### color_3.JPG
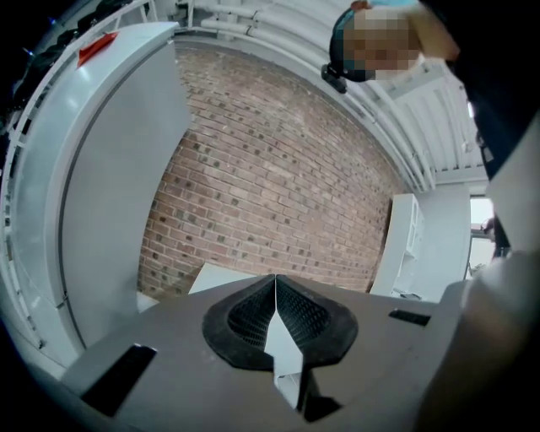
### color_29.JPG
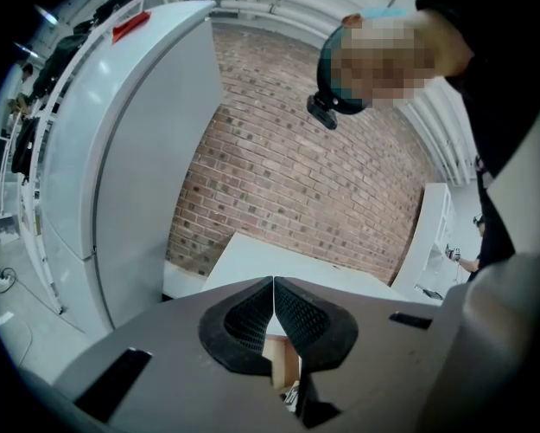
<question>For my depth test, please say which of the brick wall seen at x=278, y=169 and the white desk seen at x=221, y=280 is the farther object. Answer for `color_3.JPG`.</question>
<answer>the brick wall</answer>
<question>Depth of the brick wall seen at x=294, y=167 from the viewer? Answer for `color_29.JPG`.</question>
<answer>770 mm</answer>
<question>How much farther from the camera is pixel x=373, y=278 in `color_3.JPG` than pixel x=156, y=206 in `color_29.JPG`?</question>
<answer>766 mm</answer>
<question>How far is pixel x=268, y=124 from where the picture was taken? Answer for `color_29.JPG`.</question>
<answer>706 mm</answer>
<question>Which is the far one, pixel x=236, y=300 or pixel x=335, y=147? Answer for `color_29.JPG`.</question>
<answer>pixel x=335, y=147</answer>
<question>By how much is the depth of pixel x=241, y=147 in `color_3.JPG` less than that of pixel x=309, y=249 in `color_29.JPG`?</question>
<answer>138 mm</answer>
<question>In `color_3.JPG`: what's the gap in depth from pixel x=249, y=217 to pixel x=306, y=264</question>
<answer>135 mm</answer>
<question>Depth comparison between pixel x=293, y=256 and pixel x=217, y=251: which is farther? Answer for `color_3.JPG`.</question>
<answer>pixel x=293, y=256</answer>
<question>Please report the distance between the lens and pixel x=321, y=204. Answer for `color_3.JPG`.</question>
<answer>925 mm</answer>
